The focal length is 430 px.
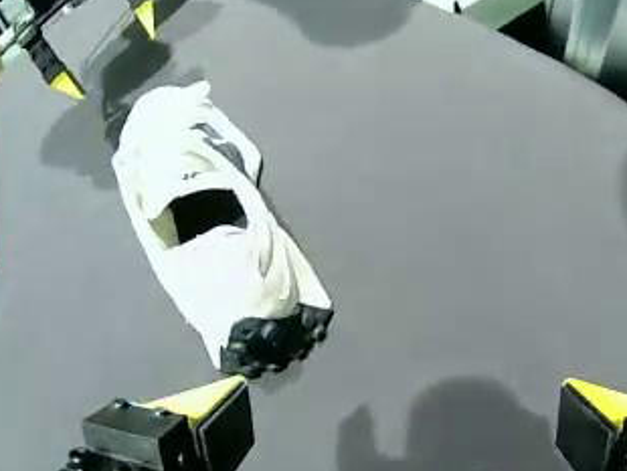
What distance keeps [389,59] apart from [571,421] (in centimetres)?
39.8

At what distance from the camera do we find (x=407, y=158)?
1.121ft

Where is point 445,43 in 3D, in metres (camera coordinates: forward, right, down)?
(0.409, 0.132, -0.207)

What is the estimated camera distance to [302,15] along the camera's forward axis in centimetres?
49.6

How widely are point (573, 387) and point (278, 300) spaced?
163 mm

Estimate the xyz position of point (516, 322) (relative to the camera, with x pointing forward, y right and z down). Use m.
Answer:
(0.253, 0.130, 0.058)

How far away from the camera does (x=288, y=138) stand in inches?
15.14

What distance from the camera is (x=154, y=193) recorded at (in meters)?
0.262

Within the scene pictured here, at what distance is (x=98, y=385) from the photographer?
306mm

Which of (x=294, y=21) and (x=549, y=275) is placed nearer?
(x=549, y=275)

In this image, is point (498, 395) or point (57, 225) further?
point (57, 225)

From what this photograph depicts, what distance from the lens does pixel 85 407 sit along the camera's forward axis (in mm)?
299

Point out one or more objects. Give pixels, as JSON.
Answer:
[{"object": "shoe", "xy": [217, 225]}]

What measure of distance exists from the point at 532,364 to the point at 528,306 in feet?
0.135

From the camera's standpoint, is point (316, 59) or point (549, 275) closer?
point (549, 275)

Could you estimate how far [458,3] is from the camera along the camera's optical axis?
805 millimetres

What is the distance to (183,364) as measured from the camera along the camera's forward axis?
0.978ft

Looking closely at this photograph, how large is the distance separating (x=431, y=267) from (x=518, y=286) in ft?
0.204
